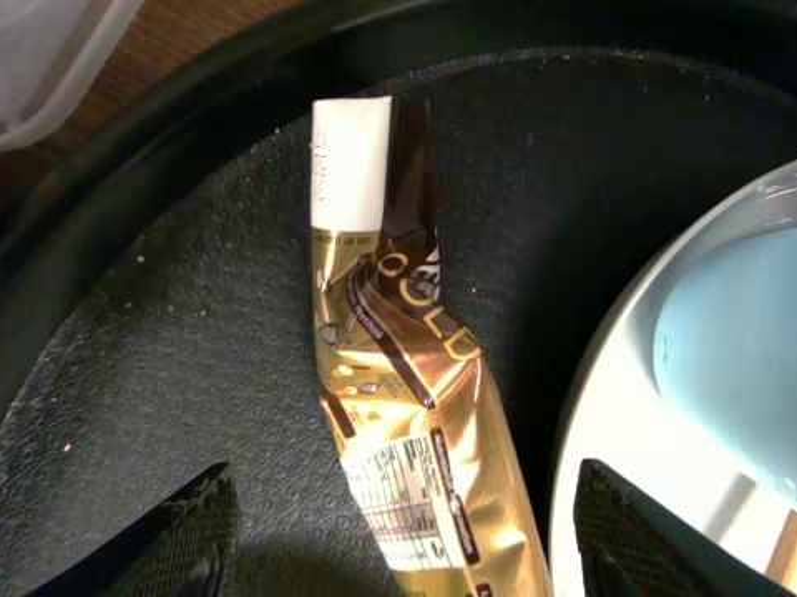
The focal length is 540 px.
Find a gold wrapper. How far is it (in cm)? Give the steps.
Position in the image: (412, 405)
Endpoints: (320, 378), (474, 337)
Apparent size = √((474 - 320)² + (378 - 337)²) = 159 px
Real size ≈ 3.5 cm
Depth = focal length × real size / apparent size = 540 × 3.5 / 159 = 11.9 cm
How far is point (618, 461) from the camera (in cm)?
14.9
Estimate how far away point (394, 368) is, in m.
0.12
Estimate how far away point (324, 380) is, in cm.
11.9
